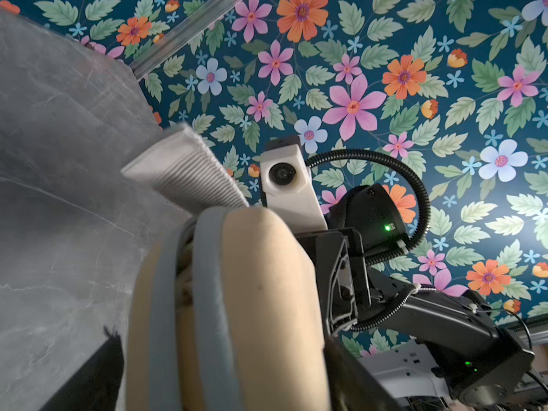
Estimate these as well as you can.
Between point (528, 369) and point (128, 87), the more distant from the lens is point (128, 87).
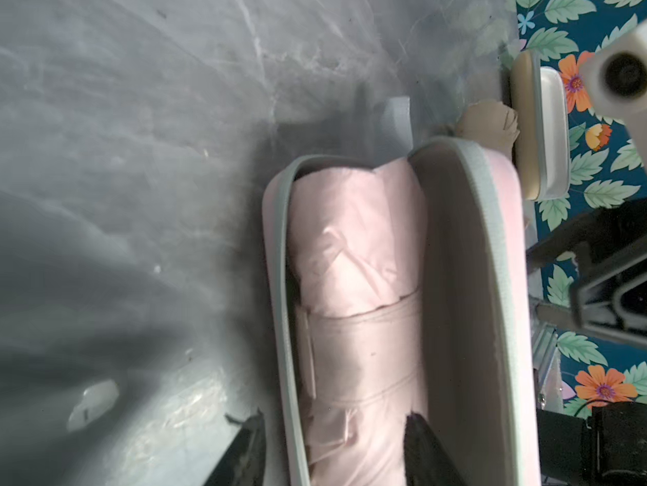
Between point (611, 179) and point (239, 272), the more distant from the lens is point (611, 179).
